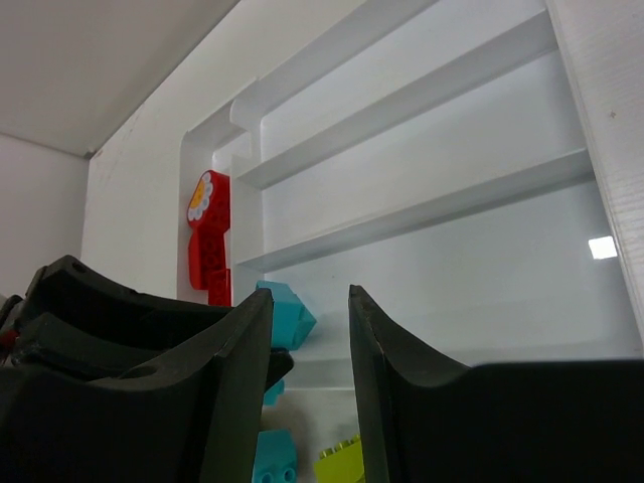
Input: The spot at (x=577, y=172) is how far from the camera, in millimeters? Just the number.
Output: 197
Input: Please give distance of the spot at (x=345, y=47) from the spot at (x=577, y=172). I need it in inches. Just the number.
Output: 8.1
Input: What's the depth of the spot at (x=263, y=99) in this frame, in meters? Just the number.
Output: 0.376
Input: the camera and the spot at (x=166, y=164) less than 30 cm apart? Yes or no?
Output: No
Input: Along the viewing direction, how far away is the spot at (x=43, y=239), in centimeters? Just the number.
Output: 76.5
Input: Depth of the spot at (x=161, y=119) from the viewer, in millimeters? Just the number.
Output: 585
